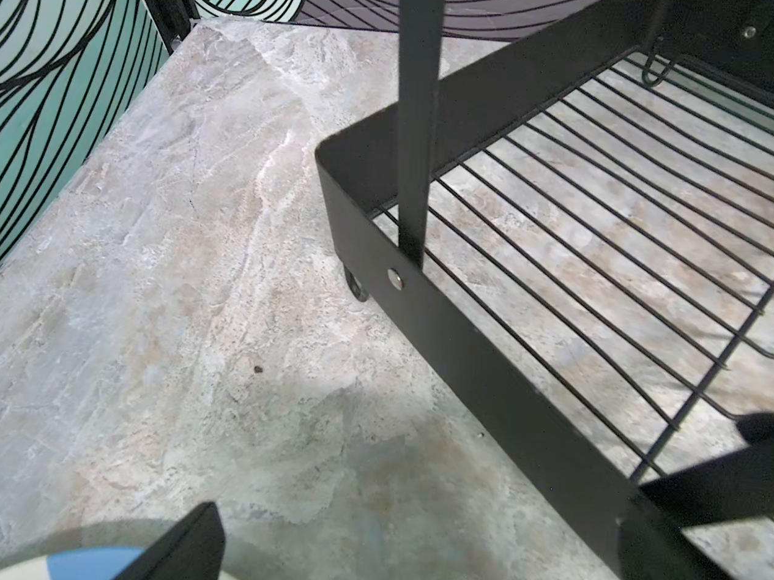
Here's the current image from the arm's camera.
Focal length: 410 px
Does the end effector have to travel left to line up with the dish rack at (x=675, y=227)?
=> No
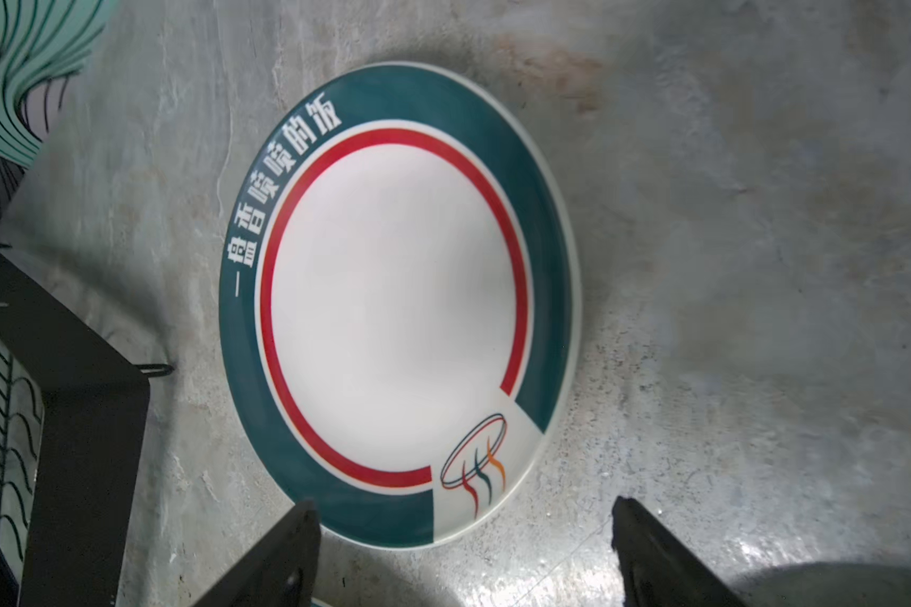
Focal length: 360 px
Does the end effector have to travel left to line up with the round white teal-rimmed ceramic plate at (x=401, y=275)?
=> Yes
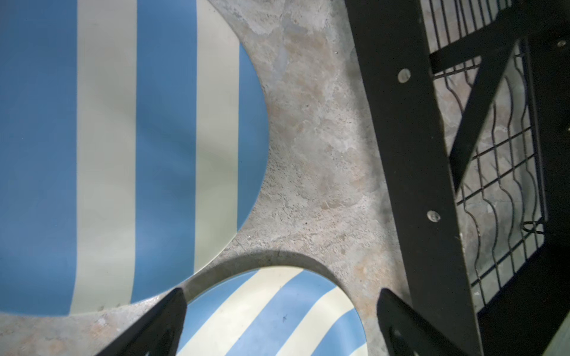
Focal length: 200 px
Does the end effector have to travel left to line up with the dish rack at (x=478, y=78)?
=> No
